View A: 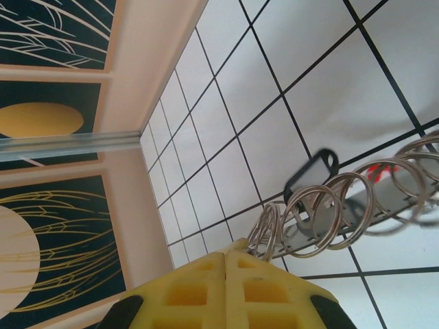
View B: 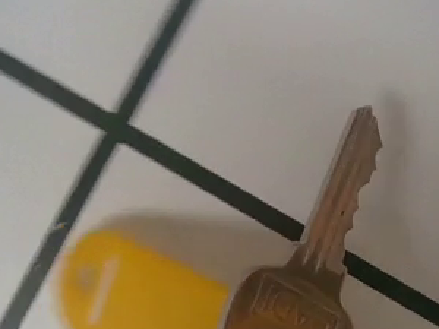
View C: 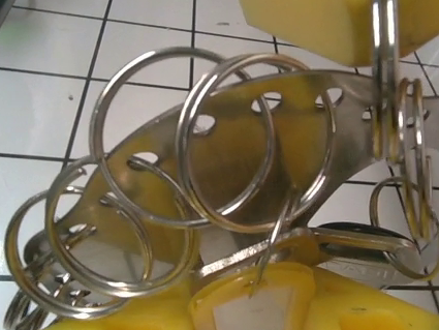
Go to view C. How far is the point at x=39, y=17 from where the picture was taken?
About 44.2 centimeters.
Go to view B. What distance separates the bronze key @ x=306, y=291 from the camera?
About 9.5 centimeters.
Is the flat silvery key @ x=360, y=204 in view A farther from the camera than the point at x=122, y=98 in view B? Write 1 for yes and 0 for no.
1
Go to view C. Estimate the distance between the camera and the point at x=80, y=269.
About 8.4 centimeters.
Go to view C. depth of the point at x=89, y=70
About 40.8 centimeters.
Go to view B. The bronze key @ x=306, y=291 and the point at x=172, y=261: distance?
About 2.9 centimeters.
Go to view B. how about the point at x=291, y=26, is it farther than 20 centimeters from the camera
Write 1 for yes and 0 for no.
0
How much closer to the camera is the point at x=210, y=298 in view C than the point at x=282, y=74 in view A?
22.0 centimeters.
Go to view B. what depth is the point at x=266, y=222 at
About 11.2 centimeters.
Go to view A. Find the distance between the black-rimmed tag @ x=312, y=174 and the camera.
About 28.4 centimeters.
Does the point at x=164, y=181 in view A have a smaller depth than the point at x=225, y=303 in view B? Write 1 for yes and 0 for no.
0
